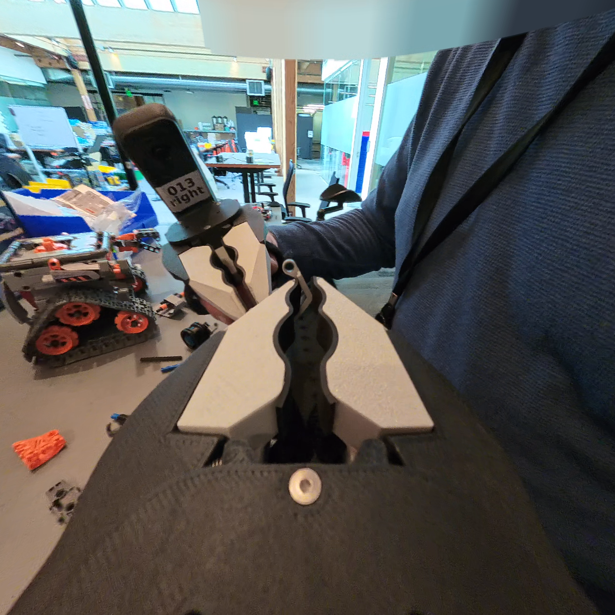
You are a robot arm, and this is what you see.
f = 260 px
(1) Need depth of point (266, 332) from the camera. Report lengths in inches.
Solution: Approx. 4 inches
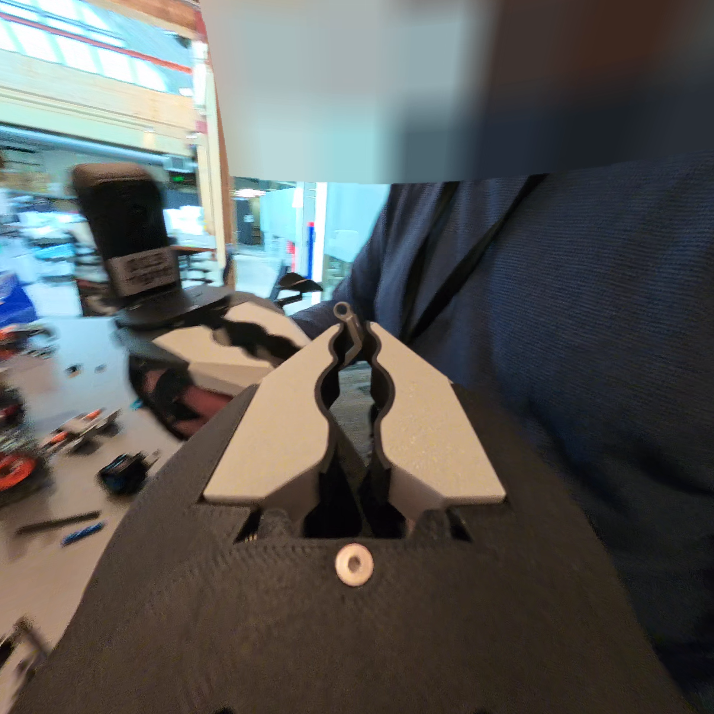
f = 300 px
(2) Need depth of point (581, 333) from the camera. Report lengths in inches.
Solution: Approx. 7 inches
